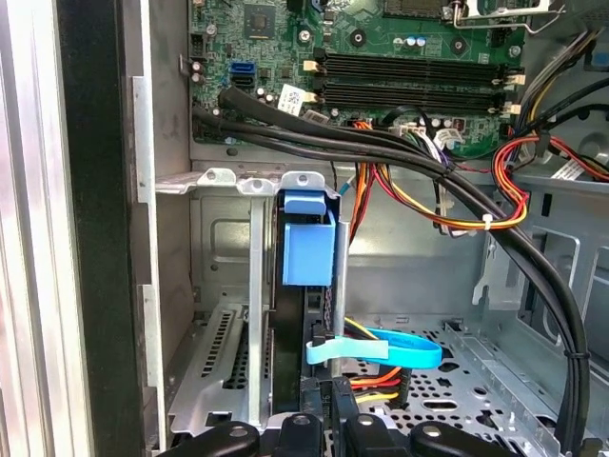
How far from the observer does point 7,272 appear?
0.444 ft

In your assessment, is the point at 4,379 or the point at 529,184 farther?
the point at 529,184

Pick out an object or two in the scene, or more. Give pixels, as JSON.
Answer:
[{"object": "blue flat cable", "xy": [381, 347]}]

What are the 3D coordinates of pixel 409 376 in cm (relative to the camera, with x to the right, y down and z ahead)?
(5.2, 7.2, 18.6)

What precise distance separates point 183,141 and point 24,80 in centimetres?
14.6

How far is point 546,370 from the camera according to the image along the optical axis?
0.248 meters

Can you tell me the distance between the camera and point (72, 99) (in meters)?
0.125

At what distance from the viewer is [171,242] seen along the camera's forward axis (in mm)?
252

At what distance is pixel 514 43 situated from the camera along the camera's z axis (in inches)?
10.94

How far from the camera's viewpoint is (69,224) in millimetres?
133

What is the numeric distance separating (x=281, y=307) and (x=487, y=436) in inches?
5.69

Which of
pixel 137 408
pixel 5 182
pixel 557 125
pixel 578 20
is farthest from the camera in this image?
pixel 557 125

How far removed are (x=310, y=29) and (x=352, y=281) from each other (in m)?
0.202

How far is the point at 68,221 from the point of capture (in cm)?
13.3

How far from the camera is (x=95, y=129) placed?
12.7cm

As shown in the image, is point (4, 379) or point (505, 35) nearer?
point (4, 379)

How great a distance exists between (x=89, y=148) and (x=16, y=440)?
0.119m

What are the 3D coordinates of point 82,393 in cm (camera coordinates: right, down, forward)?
(-8.8, 6.4, 14.7)
